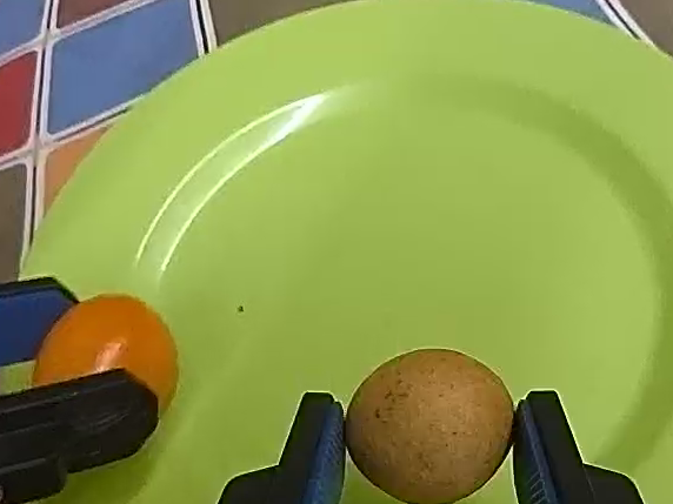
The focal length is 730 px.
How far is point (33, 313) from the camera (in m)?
0.14
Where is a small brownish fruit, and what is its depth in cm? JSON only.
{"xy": [427, 423], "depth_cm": 11.0}
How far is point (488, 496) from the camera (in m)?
0.16
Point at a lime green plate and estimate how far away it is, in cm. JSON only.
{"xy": [492, 179], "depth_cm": 21.2}
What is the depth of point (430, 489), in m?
0.11
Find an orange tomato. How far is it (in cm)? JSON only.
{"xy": [107, 333], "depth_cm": 13.7}
